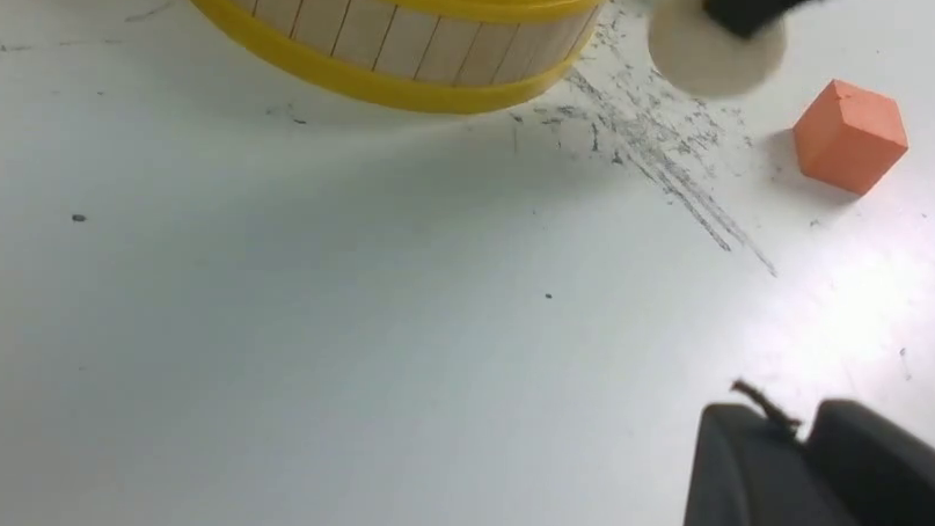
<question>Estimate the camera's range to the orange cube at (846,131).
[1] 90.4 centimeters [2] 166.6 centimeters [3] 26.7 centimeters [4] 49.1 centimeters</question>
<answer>4</answer>
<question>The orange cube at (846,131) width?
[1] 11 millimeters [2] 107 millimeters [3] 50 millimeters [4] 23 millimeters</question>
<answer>3</answer>
